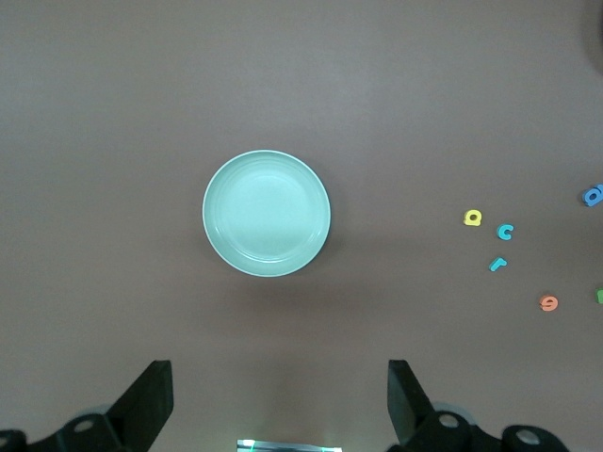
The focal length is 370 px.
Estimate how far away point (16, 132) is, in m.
0.58
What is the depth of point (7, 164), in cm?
58.9
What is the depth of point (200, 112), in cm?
56.0
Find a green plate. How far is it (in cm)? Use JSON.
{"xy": [267, 209], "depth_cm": 58.3}
